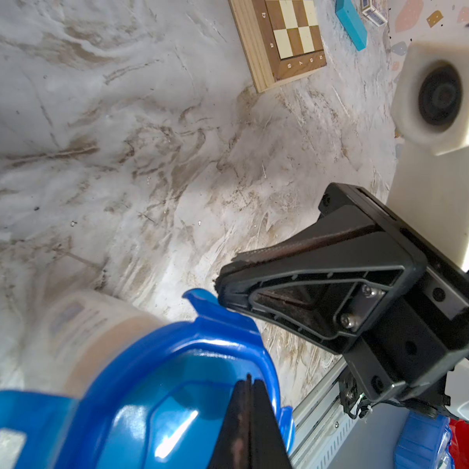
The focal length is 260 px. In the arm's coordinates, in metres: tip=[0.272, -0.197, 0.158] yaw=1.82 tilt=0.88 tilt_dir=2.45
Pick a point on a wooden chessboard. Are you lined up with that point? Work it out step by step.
Wooden chessboard: at (277, 25)
Where the gripper would land if lowered straight down: (116, 315)
Gap right in the image: about 0.147 m
Gap up in the image: about 0.266 m
Image right, in the arm's axes = (cos(yaw), sin(yaw)) = (cos(1.82), sin(1.82)) = (-0.247, 0.969)
Image up, in the arm's axes = (-sin(yaw), cos(yaw)) = (-0.969, -0.247)
Move = gap right * image right + gap up * image up = 0.147 * (-0.247, 0.969) + 0.266 * (-0.969, -0.247) = (-0.294, 0.077) m
Goal = tip + move = (0.272, -0.197) + (-0.294, 0.077) = (-0.022, -0.120) m
Distance to move = sqrt((-0.294)^2 + 0.077^2) = 0.304 m
Lined up (within 0.02 m)? 0.304 >= 0.02, so no
